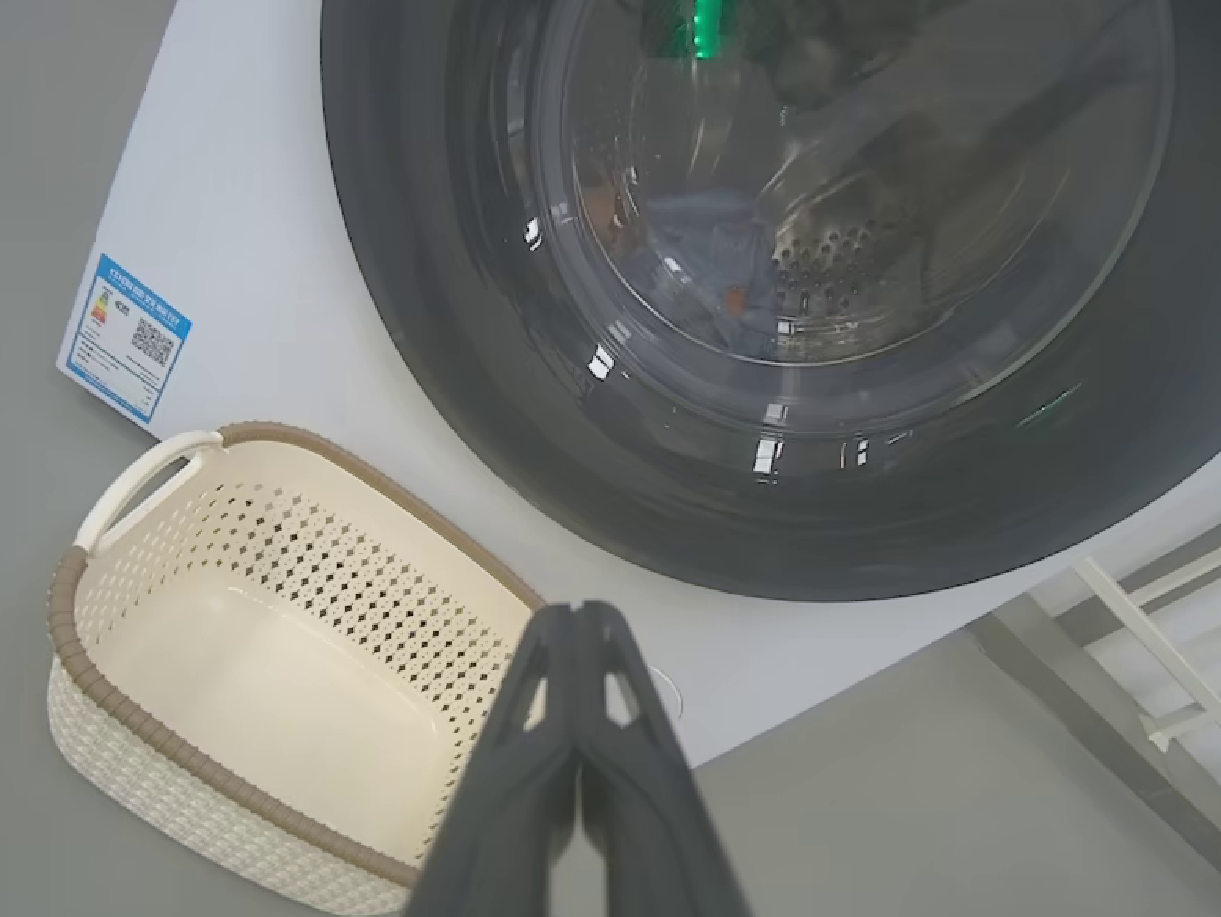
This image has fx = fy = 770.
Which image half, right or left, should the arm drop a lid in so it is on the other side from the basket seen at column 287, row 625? right
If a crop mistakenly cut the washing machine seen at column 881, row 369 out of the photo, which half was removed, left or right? right
